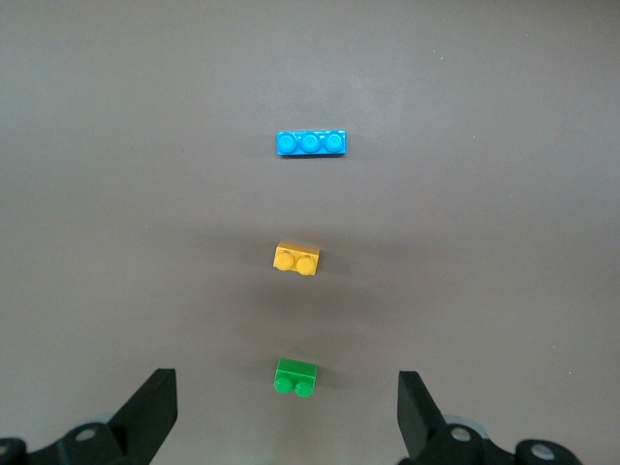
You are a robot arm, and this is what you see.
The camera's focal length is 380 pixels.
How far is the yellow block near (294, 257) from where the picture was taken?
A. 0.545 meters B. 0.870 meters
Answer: A
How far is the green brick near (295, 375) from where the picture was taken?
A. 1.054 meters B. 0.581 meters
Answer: B
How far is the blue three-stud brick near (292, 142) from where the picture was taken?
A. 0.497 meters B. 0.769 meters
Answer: A
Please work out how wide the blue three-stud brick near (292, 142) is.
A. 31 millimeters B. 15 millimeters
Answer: A
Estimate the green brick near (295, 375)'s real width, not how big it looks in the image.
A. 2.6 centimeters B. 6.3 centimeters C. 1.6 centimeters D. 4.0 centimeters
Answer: B
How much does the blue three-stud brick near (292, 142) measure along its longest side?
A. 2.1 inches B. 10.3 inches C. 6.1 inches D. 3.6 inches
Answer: D
